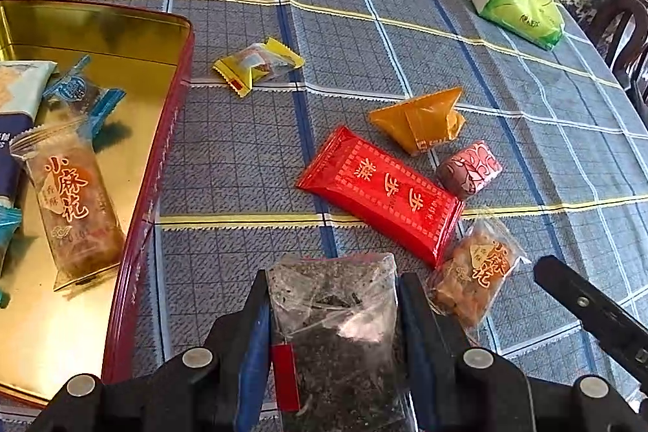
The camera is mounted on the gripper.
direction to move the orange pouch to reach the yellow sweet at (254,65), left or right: left
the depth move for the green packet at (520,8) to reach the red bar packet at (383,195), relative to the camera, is closer
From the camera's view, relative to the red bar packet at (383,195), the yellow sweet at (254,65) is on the left.
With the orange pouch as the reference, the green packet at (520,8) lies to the right in the picture.
